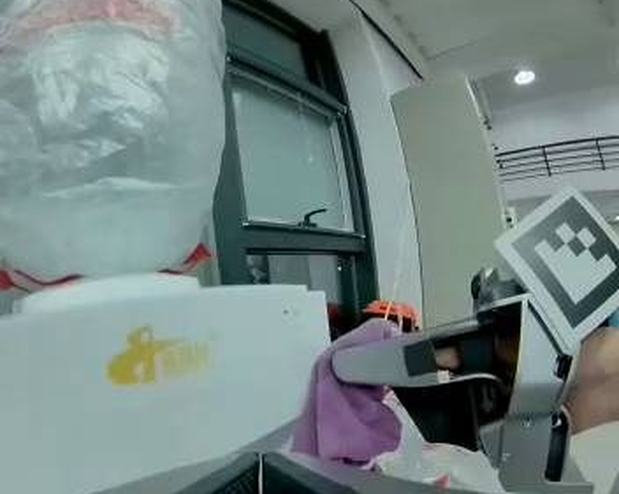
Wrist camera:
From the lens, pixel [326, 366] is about 18.7 cm away.
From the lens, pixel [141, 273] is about 19.4 cm away.
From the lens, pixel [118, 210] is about 15.5 cm away.
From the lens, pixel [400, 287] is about 141.1 cm away.
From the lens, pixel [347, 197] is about 157.5 cm away.
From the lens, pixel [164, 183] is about 18.3 cm away.
